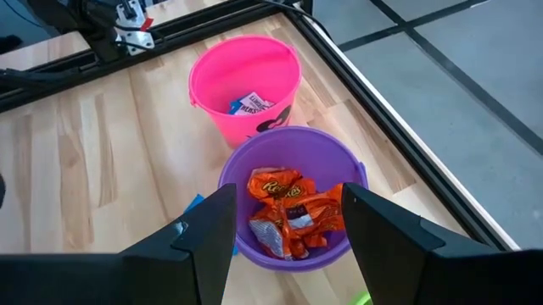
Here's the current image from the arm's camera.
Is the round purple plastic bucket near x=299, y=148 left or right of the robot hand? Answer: right
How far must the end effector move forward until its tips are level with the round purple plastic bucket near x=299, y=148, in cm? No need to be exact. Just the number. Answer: 21
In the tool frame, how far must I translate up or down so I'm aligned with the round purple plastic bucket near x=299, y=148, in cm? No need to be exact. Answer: 6 down
